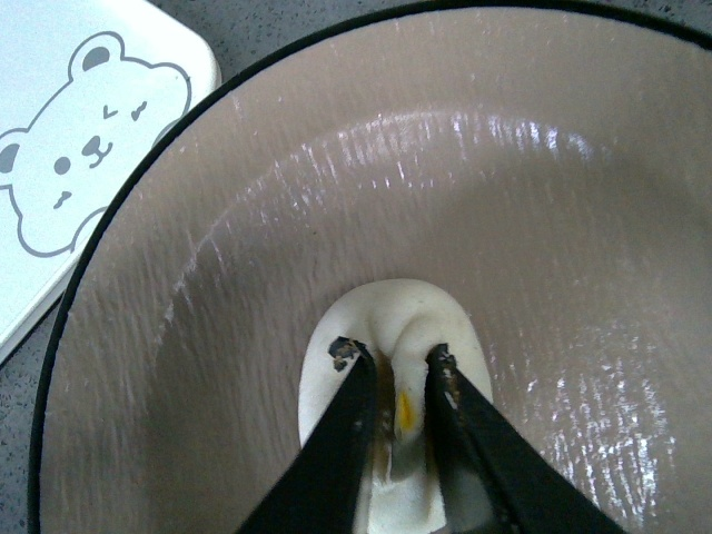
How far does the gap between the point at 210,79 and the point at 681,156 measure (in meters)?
0.181

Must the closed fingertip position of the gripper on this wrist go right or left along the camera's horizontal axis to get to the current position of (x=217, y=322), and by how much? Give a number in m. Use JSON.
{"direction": "left", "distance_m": 0.053}

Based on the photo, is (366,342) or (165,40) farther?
(165,40)

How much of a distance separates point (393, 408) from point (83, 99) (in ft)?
0.766

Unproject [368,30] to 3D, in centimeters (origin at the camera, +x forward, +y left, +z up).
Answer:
(12.7, -0.4, 7.0)

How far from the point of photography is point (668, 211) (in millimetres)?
112

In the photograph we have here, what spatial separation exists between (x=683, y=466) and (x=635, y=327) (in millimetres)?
33

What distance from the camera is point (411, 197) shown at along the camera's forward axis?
0.138m

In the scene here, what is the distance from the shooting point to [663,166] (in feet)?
0.364

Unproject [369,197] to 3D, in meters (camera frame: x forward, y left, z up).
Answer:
(0.142, -0.004, 0.024)

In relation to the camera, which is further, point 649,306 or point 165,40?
point 165,40

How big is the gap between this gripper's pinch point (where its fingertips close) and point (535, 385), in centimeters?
4.1

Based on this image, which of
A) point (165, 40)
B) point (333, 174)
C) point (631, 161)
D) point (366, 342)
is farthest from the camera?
point (165, 40)

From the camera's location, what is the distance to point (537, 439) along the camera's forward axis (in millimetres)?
112

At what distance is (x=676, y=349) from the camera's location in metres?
0.109

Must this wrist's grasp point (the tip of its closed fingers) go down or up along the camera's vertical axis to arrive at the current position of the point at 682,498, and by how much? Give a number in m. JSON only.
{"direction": "down", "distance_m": 0.030}

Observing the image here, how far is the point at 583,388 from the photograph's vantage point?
0.369 feet

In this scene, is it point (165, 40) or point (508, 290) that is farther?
point (165, 40)

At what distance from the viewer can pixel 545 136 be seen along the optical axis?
125 mm

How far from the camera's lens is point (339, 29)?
5.12 inches

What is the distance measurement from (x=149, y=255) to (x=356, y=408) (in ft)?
0.316

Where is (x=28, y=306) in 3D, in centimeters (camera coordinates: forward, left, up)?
(19.0, 14.1, -1.4)

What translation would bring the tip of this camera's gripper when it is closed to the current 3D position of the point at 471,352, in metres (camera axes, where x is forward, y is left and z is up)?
(0.003, -0.018, 0.003)

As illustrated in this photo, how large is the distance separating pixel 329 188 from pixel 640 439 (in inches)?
4.30

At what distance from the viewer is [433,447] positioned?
0.275 feet

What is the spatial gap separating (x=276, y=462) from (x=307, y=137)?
99 mm

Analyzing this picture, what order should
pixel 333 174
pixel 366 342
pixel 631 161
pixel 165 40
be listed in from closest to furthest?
1. pixel 366 342
2. pixel 631 161
3. pixel 333 174
4. pixel 165 40
